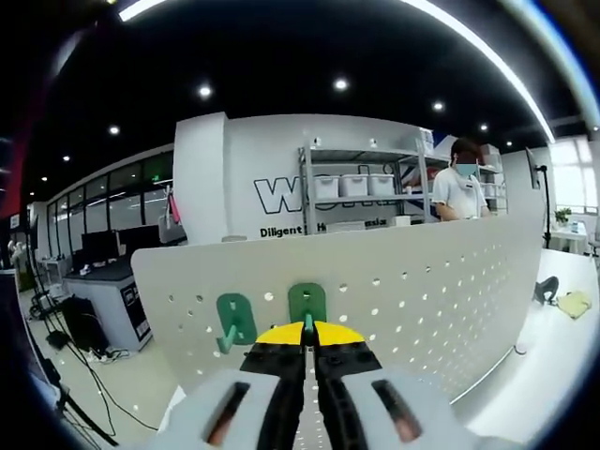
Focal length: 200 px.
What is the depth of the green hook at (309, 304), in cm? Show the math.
Physical size ≈ 2.4 cm
Endpoints: (289, 306), (325, 304)
Apparent size = √((325 − 289)² + (306 − 304)²) = 36 px
Distance = focal length × physical size ÷ apparent size = 200 × 2.4 ÷ 36 = 13.3 cm
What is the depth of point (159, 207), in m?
2.660
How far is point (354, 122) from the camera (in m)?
2.628
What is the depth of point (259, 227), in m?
2.502
